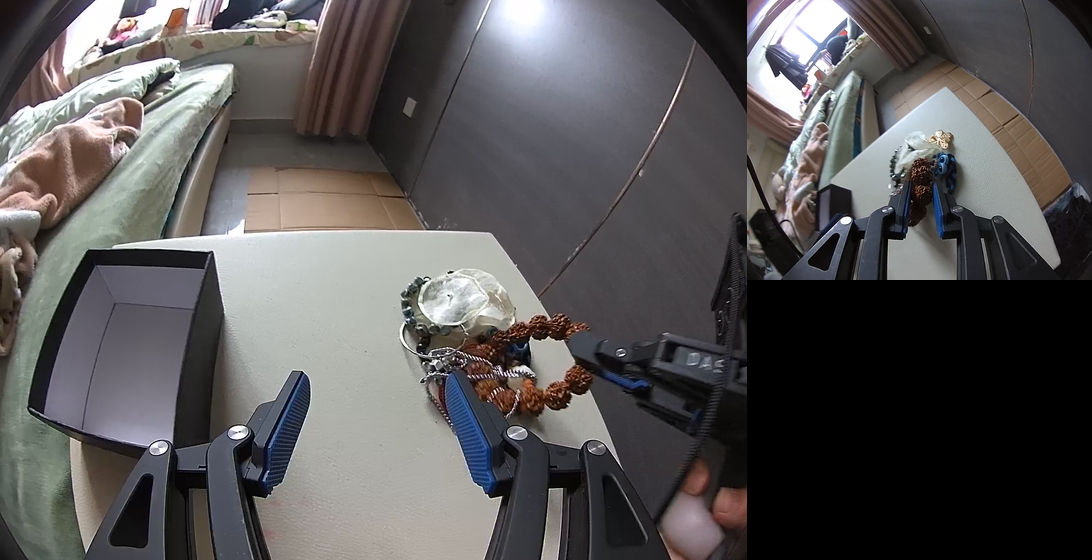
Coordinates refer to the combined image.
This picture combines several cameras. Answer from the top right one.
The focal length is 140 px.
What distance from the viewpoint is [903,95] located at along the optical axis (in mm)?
1219

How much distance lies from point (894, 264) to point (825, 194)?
25.2 centimetres

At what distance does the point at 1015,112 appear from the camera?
57.8 cm

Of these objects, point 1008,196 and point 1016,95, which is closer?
point 1008,196

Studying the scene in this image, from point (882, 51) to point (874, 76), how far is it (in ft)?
1.133

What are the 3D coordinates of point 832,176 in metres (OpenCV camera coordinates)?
(-0.304, 0.122, 0.391)

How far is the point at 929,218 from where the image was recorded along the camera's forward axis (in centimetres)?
16.3

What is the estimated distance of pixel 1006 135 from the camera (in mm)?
560

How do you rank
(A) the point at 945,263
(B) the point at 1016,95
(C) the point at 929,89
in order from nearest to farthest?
(A) the point at 945,263 < (B) the point at 1016,95 < (C) the point at 929,89

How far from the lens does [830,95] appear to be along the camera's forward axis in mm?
888

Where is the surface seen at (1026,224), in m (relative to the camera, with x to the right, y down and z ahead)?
(0.117, 0.090, 0.090)

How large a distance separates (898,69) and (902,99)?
1.666 feet

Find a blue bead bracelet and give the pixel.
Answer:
[947, 168]

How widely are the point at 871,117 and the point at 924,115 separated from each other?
821 millimetres

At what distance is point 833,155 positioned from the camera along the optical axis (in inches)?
18.15

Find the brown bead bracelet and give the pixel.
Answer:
(921,174)

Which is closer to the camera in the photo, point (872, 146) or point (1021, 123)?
point (872, 146)

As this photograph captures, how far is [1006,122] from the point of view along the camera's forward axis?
23.14 inches

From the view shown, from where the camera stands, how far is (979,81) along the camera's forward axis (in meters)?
0.810
